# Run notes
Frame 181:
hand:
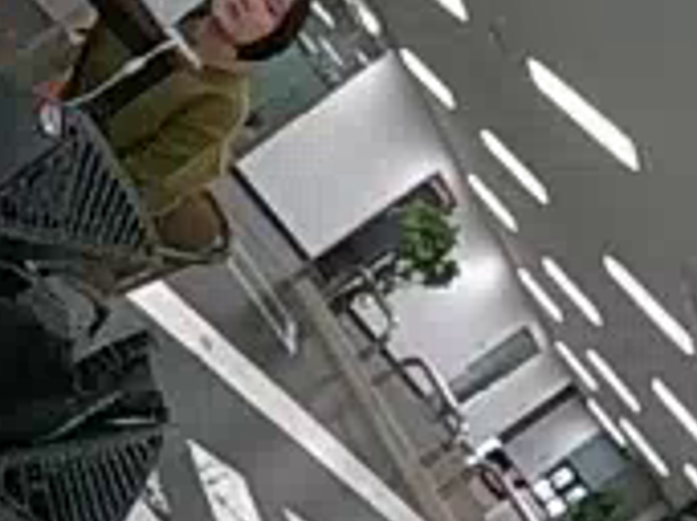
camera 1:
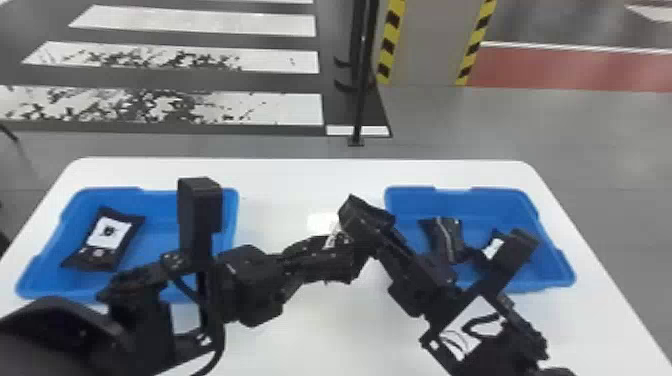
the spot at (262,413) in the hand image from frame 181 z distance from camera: 15.6 feet
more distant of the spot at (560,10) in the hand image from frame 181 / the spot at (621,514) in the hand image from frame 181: the spot at (621,514) in the hand image from frame 181
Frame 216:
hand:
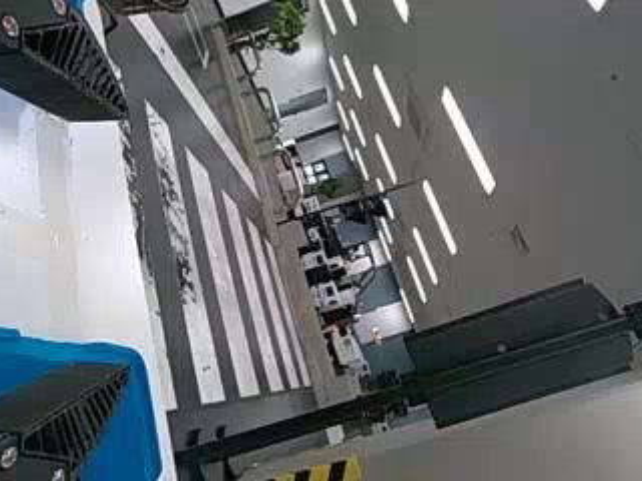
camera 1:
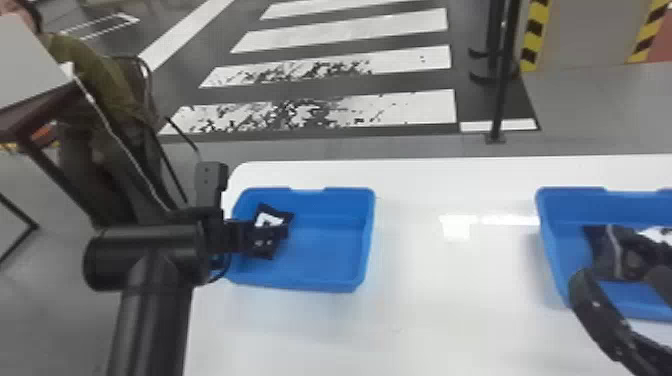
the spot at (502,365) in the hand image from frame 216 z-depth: 5.0 feet
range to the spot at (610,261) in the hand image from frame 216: 9.9 feet
